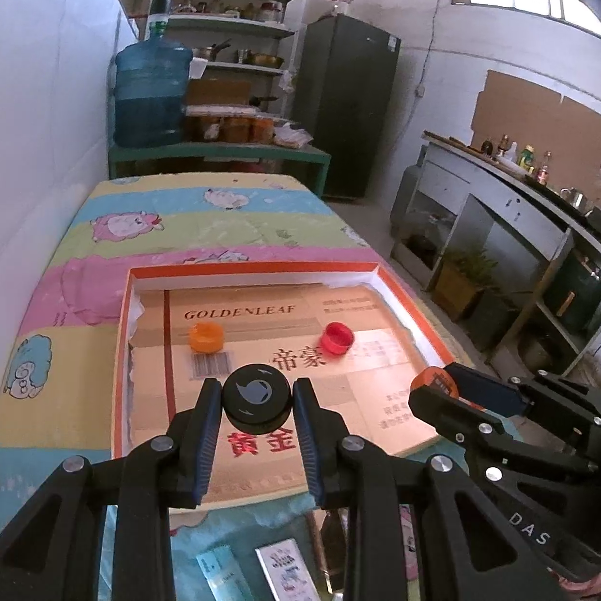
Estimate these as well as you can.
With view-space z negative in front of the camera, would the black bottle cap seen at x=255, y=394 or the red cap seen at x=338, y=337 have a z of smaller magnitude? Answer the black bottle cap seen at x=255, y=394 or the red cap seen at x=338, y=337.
The black bottle cap.
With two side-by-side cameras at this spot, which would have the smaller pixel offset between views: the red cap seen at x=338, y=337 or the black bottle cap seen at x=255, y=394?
The red cap.
